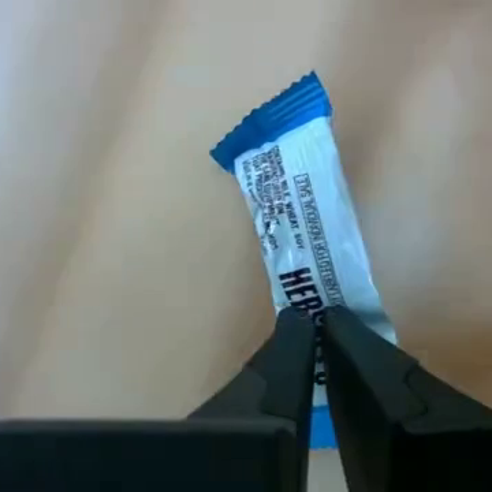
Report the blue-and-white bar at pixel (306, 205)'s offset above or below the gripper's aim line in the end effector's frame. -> up by 3.0 cm
